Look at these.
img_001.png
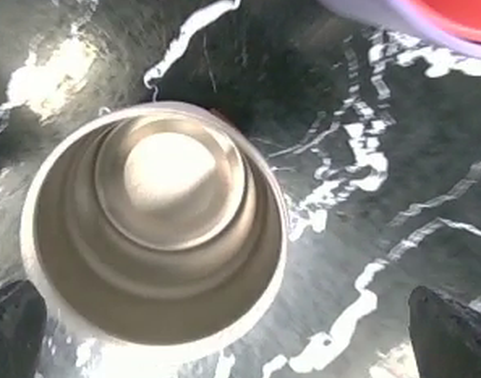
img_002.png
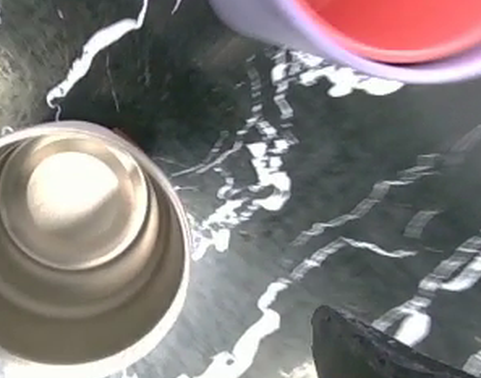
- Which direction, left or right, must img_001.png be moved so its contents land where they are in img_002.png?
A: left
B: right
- A
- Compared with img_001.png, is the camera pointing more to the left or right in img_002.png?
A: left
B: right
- B
